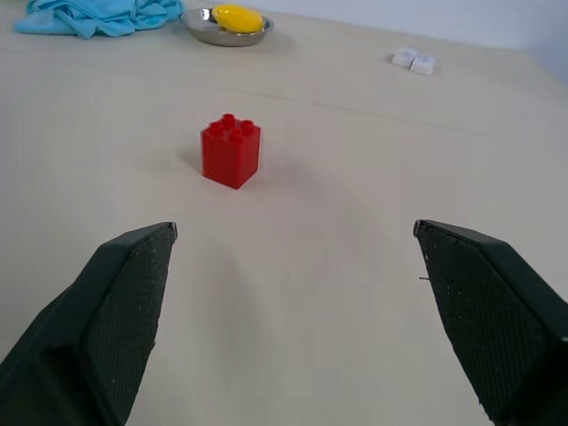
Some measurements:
Determine whether the spot at (500, 383) is positioned farther from the camera than the spot at (211, 42). Yes or no?
Answer: no
Which of the spot at (266, 325) and the spot at (366, 411) is at the greater distance from the camera?
Answer: the spot at (266, 325)
checking depth order, the spot at (258, 51) or the spot at (345, 363) nearer the camera?
Answer: the spot at (345, 363)
Is the camera more than 9 inches away from the spot at (110, 32)? Yes or no?
Answer: yes
